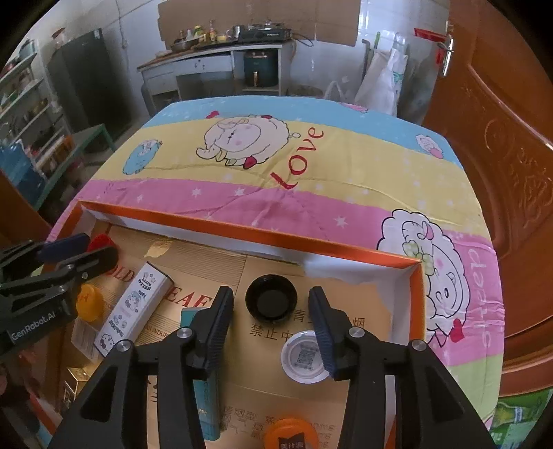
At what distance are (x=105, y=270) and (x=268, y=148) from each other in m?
0.195

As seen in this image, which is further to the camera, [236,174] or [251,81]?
[251,81]

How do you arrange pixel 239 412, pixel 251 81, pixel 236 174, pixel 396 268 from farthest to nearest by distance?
1. pixel 251 81
2. pixel 236 174
3. pixel 396 268
4. pixel 239 412

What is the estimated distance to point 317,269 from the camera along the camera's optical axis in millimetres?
134

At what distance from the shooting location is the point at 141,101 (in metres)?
1.808

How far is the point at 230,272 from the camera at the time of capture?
139 mm

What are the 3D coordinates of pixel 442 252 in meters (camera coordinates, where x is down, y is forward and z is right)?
(0.015, 0.145, 0.151)

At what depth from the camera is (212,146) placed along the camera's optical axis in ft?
0.738

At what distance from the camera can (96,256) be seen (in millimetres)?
115

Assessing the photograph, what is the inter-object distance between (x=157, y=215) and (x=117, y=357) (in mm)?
102

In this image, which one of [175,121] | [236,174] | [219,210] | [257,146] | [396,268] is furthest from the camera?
[175,121]

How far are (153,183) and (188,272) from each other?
0.121 metres

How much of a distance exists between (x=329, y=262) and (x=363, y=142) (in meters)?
0.180

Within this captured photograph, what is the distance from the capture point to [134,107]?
74.00 inches

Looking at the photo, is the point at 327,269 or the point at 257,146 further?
the point at 257,146

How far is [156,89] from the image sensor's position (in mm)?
1297

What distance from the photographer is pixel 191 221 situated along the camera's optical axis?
0.130 metres

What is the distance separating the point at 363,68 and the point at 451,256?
1.828 m

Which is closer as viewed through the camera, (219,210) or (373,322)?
(373,322)

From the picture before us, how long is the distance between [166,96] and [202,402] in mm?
2064

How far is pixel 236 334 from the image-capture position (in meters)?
0.117

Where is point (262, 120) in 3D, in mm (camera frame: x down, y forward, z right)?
(-155, 254, -13)

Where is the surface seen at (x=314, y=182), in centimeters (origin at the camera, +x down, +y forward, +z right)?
(-4.9, 18.7, 3.8)
